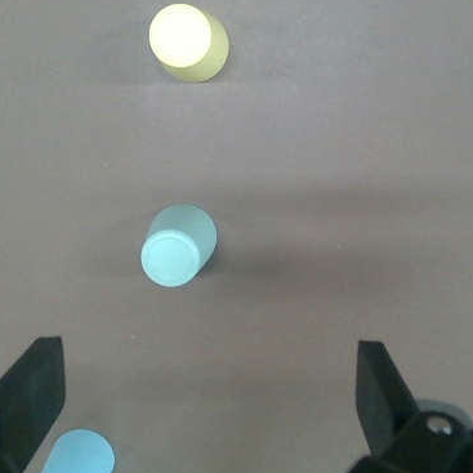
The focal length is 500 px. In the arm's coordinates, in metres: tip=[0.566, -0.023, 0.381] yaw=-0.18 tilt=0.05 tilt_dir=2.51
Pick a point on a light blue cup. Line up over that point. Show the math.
Light blue cup: at (181, 242)
Spot straight below the gripper: (251, 192)
Gap right in the image ~ -0.065 m
Gap up in the image ~ -0.035 m
Image right, in the arm's axes = (cos(yaw), sin(yaw)) = (cos(-0.18), sin(-0.18)) = (0.984, -0.179)
Image up, in the arm's axes = (-sin(yaw), cos(yaw)) = (0.179, 0.984)
Move = gap right * image right + gap up * image up = -0.065 * (0.984, -0.179) + (-0.035) * (0.179, 0.984) = (-0.070, -0.023) m
Target = tip + move = (0.566, -0.023) + (-0.070, -0.023) = (0.496, -0.046) m
Length of the move = sqrt((-0.070)**2 + (-0.023)**2) = 0.074 m
Lined up before moving (within 0.02 m)? 0.074 >= 0.02, so no
